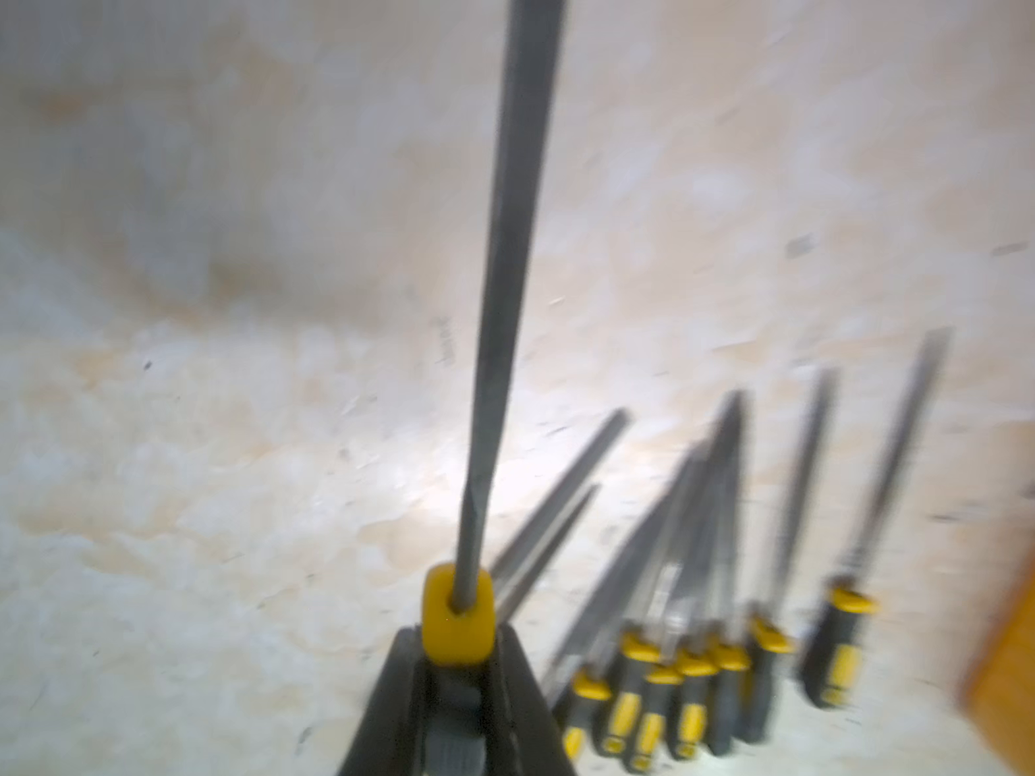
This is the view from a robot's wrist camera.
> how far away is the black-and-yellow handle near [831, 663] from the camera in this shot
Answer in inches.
about 8.6 inches
